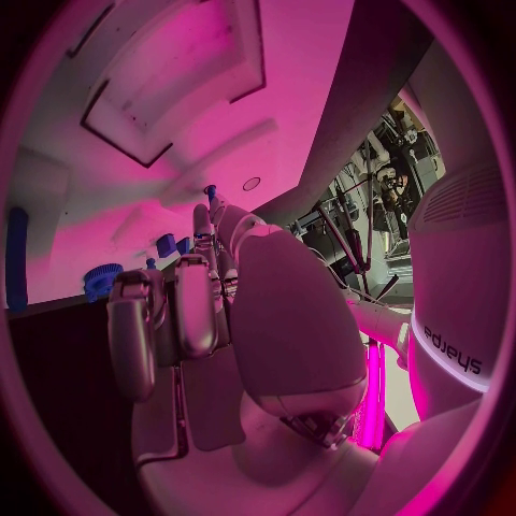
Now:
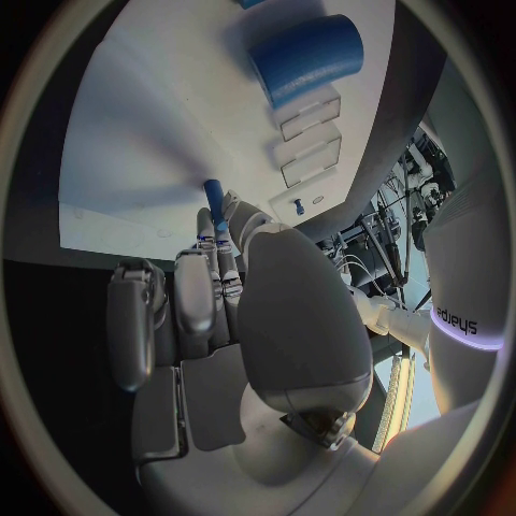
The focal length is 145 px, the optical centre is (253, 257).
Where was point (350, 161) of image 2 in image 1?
[306, 114]
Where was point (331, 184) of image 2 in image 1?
[274, 157]
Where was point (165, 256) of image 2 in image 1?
[63, 292]
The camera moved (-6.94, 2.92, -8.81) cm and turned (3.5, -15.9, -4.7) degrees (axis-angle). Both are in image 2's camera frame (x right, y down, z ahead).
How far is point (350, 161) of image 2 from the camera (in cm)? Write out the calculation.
Same point in image 1: (306, 114)
Lens distortion: too large to triangulate
Depth ≈ 17.3 cm
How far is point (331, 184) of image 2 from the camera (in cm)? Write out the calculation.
Same point in image 1: (274, 157)
Lens distortion: too large to triangulate
Depth ≈ 21.7 cm
